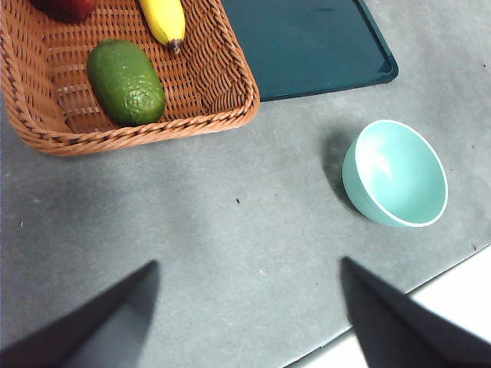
Question: Compared with the right side of the image, does the left side show more or less of the banana?
a: more b: less
Answer: a

Question: If the image is split into two equal columns numbered 0 and 1 from the left, which holds the avocado, column 0 or column 1?
a: column 1 b: column 0
Answer: b

Question: Does the avocado appear somewhere other than right of the photo's centre?
a: yes b: no
Answer: a

Question: Suppose a robot must pull the banana, not push it, so it lines up with the image centre. Which side of the banana should the gripper hold, right or left?
a: right b: left
Answer: a

